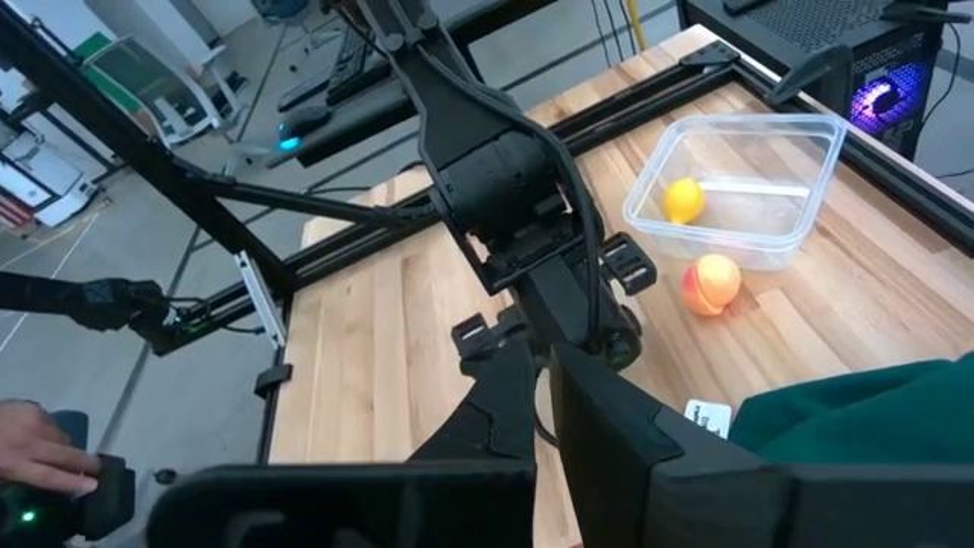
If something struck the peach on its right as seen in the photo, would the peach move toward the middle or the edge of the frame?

the middle

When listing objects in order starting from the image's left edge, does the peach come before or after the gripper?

after

